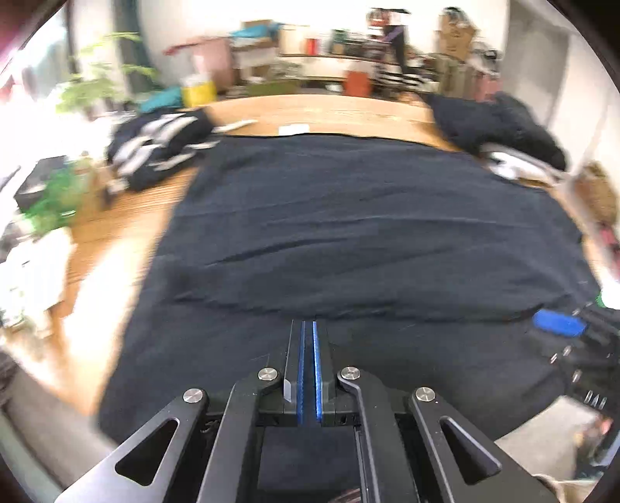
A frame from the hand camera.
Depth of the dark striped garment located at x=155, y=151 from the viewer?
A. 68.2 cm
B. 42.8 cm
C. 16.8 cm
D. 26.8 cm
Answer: D. 26.8 cm
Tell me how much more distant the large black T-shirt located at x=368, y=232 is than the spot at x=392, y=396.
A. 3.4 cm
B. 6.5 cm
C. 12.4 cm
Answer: C. 12.4 cm
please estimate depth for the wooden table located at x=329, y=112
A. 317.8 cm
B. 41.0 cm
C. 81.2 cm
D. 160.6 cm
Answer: B. 41.0 cm
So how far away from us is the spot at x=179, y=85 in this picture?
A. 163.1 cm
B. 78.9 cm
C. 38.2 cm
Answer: A. 163.1 cm
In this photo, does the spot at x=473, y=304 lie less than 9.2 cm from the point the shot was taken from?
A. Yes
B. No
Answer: B. No
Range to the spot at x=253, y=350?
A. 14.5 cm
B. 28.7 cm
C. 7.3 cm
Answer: A. 14.5 cm
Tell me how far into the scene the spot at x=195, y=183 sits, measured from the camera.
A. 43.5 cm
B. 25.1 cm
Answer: B. 25.1 cm
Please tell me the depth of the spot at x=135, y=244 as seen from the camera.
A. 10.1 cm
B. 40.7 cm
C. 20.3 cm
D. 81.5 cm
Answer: C. 20.3 cm
